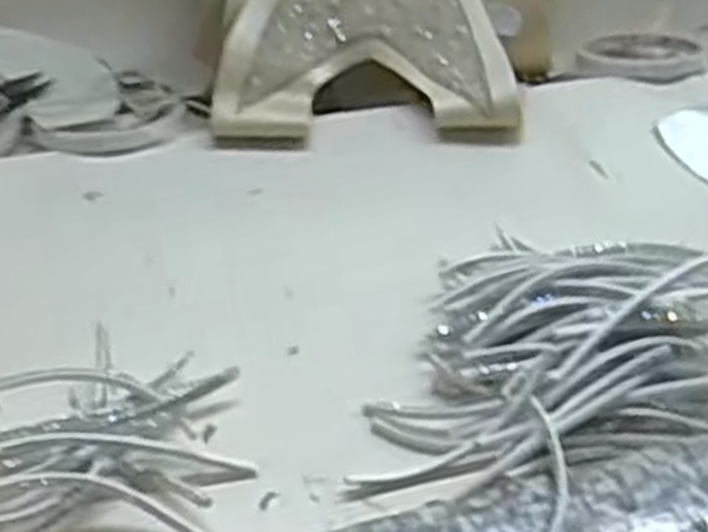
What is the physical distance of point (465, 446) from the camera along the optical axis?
20.09 inches

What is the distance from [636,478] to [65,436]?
248mm

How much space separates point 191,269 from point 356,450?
0.489 feet

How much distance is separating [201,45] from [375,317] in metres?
0.233

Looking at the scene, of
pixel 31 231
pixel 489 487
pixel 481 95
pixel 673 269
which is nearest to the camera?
pixel 489 487

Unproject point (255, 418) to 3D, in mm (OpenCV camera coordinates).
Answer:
(-47, 72, 530)

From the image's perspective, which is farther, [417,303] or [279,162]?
[279,162]

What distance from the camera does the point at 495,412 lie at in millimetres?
521

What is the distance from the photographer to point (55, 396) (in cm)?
53.9

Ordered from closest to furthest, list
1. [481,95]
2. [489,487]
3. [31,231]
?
[489,487], [31,231], [481,95]

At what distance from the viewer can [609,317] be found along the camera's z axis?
52.5cm

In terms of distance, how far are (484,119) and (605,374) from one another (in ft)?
0.718

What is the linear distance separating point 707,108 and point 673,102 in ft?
0.072

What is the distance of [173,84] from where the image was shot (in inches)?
29.49

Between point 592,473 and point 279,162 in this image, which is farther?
point 279,162

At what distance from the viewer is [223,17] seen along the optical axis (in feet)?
2.268

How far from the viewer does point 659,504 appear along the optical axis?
0.468 meters

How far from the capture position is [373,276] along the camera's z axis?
0.600 m

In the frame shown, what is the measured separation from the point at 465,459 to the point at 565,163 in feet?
0.774

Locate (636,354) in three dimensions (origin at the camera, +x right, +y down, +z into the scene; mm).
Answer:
(133, 41, 519)

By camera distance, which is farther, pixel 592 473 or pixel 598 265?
pixel 598 265

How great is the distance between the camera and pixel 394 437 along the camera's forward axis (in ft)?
1.714

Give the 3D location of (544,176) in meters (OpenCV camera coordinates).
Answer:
(0.114, -0.053, 0.663)
